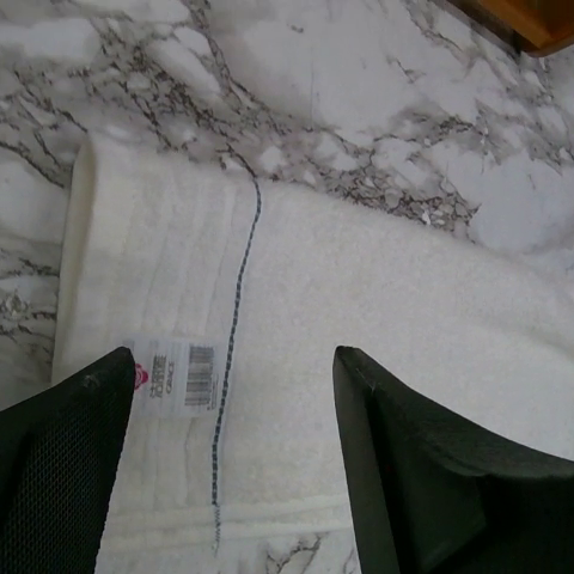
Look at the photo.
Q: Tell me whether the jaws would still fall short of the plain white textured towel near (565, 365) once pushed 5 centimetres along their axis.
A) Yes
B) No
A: A
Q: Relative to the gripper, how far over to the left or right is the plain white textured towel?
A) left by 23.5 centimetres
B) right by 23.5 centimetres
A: B
